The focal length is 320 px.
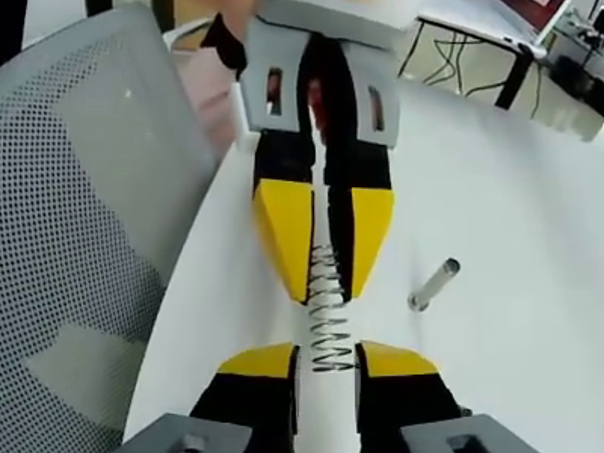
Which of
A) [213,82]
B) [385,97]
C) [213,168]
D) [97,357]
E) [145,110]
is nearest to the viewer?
[385,97]

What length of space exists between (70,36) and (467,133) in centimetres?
47.2

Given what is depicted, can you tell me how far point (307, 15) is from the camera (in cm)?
12.3

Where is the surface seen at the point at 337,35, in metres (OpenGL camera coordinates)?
(0.017, 0.093, -0.136)

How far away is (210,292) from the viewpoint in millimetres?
220

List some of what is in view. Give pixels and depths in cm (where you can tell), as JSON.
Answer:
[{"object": "spring", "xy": [331, 310]}, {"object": "bare metal pin", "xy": [434, 286], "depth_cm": 20.1}]

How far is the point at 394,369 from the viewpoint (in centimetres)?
8.7

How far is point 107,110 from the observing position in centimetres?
18.4

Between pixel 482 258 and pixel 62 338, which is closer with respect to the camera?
pixel 62 338

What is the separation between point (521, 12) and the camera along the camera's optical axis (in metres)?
0.33

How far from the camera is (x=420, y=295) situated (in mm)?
218

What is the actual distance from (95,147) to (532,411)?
0.38 m

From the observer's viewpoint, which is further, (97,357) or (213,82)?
(213,82)

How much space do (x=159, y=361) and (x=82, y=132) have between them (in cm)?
15.8

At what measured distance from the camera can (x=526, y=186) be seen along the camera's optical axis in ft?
1.14

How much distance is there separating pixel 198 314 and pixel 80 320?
0.279ft

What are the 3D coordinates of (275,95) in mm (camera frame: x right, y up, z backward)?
(-12, 57, -132)

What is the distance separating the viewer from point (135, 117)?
206 mm
